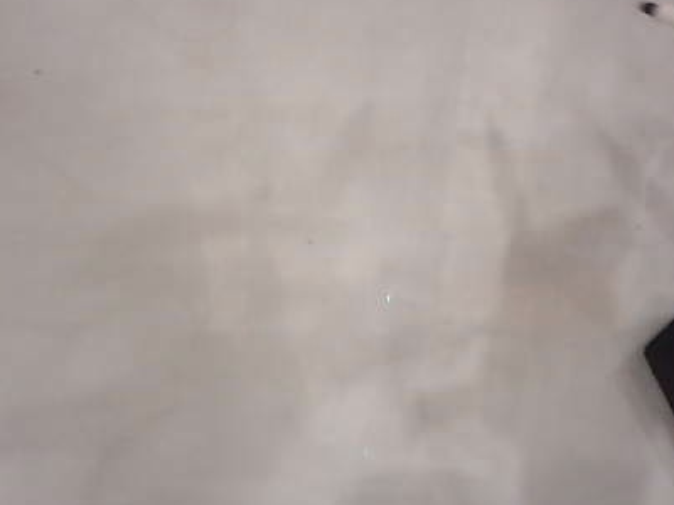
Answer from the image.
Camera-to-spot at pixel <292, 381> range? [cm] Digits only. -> 38.5
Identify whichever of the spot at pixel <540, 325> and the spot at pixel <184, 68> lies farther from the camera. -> spot at pixel <540, 325>
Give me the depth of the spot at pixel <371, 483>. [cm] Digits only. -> 41.5
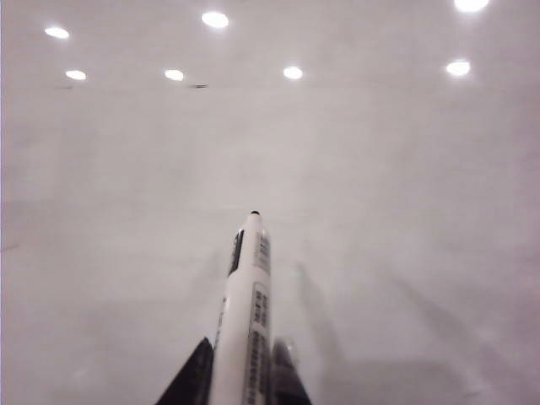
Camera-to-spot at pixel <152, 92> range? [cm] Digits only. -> 30.2
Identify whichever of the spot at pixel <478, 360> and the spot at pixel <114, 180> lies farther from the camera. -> spot at pixel <114, 180>
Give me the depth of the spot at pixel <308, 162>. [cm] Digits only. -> 25.5
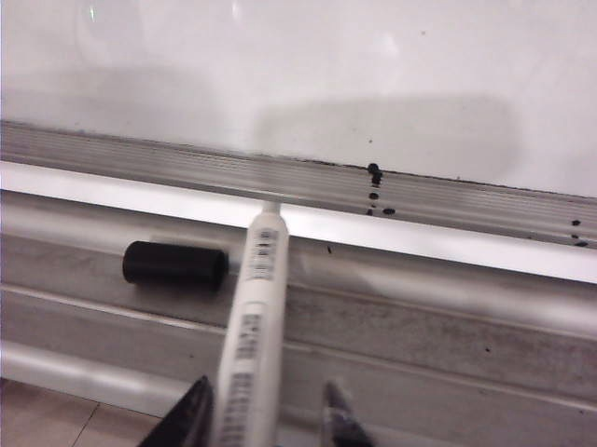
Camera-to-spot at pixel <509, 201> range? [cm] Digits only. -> 13.3
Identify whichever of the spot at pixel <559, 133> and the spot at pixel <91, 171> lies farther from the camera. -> spot at pixel <91, 171>
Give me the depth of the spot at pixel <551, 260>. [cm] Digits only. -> 13.8
